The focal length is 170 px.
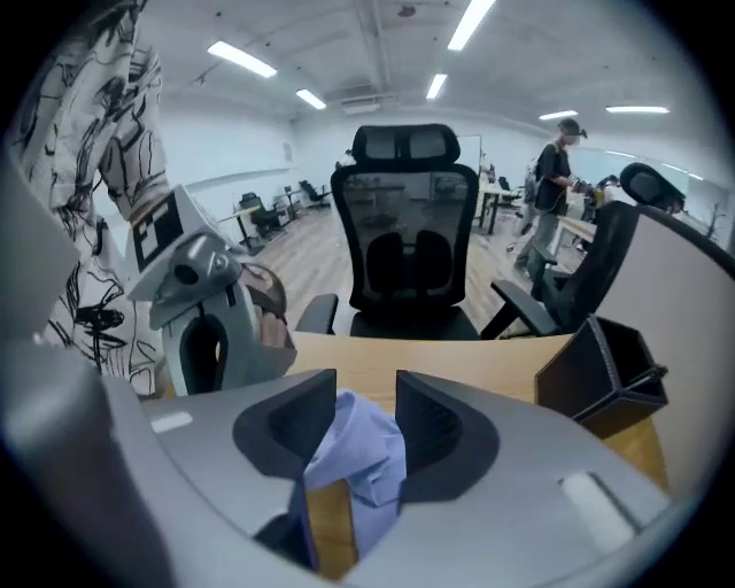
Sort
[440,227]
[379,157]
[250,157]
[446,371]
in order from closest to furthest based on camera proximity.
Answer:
[446,371], [379,157], [440,227], [250,157]

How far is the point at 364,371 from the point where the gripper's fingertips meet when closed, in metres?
0.12

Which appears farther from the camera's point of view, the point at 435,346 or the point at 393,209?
the point at 393,209

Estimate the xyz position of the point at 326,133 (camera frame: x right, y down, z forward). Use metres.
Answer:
(-1.229, -4.566, 4.078)

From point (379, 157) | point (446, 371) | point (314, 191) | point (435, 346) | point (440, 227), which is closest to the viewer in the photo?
point (446, 371)

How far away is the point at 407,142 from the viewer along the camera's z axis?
0.48m

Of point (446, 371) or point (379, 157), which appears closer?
point (446, 371)

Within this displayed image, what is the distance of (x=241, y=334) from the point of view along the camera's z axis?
9.0 centimetres

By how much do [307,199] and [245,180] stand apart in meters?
2.29

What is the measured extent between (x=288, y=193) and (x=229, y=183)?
1788 mm

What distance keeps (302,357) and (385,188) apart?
562 millimetres

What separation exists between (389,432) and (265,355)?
14.9 cm

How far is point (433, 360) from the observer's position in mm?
214

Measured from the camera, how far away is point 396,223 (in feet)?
1.92

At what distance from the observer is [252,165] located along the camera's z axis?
10.131ft

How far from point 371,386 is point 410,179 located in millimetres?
610

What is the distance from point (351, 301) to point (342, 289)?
1.00 meters

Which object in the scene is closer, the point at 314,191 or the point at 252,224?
the point at 252,224

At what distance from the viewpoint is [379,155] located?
0.50 meters

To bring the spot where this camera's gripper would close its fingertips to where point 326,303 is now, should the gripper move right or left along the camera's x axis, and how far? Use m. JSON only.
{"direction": "left", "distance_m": 0.108}

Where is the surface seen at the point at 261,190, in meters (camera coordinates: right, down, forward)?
(-2.583, -2.356, 3.482)

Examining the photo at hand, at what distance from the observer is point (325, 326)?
0.40 m

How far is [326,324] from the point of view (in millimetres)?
404

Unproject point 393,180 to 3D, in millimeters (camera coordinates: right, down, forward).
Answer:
(86, -364, 535)

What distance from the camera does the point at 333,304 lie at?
1.537ft

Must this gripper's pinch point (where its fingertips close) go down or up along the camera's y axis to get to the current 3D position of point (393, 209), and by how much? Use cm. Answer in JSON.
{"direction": "up", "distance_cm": 32.4}

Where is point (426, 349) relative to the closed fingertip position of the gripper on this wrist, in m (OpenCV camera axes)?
(0.089, 0.034, 0.122)
